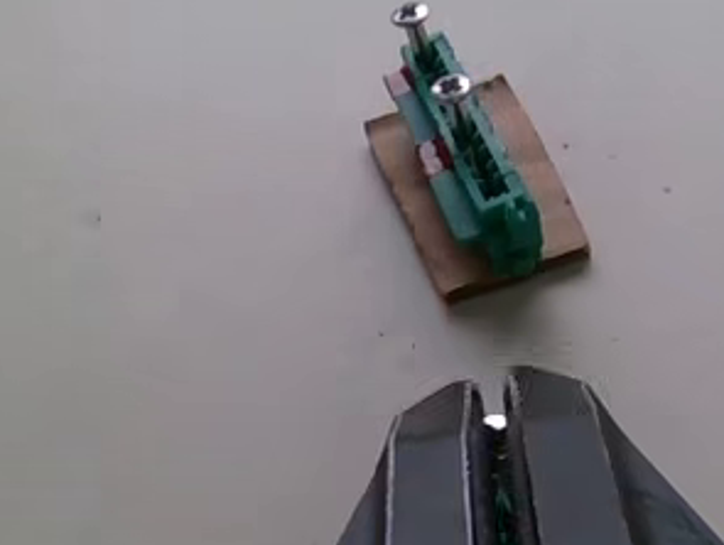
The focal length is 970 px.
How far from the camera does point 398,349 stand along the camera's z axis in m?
0.149

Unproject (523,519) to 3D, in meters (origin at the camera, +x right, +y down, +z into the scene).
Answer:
(0.012, 0.019, 0.071)

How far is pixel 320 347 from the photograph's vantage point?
0.152 metres

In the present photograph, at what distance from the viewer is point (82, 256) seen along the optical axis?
0.558ft

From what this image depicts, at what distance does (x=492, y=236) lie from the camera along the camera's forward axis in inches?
5.80

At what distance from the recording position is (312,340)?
0.501 feet

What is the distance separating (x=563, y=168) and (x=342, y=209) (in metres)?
0.038

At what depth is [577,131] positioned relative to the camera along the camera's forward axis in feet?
0.546

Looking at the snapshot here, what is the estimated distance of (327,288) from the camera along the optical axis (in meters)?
0.158

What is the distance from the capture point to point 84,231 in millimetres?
173

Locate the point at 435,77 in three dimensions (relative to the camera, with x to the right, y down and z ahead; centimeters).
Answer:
(1.2, -3.2, 16.2)

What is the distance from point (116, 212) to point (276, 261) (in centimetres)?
3.3

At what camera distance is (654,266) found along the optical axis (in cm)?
14.7

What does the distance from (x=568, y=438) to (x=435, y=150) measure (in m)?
0.088

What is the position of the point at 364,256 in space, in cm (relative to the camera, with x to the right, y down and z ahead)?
(0.0, -0.2, 16.1)
